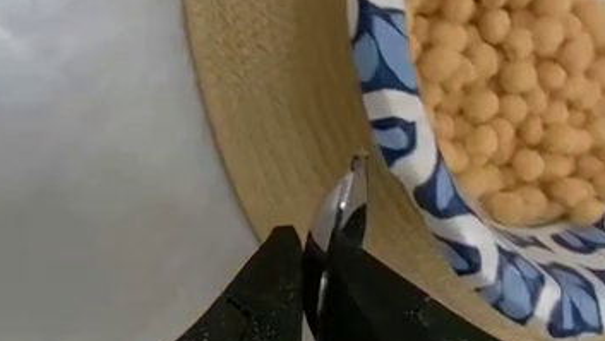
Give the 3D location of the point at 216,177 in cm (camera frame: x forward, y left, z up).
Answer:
(16.4, 2.6, -0.2)

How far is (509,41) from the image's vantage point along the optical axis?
0.197 meters

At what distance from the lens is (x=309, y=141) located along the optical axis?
0.175 meters

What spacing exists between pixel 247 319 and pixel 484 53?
15.0cm

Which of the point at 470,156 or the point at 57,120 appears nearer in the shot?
the point at 57,120

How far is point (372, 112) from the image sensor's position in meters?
0.133

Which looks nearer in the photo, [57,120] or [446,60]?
[57,120]

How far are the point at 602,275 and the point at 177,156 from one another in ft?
0.490

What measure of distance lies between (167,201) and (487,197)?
11.1 centimetres

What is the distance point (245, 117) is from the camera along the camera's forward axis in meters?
0.165

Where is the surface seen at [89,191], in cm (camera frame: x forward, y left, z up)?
(14.5, 5.7, -0.6)

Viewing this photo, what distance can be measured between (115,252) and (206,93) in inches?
2.04

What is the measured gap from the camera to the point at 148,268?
0.154 metres

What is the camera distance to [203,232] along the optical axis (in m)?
0.162

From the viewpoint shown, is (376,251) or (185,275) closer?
(185,275)

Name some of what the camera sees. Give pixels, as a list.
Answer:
- spoon (341,201)

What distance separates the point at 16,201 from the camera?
13.5 centimetres

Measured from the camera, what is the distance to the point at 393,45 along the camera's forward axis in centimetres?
13.2
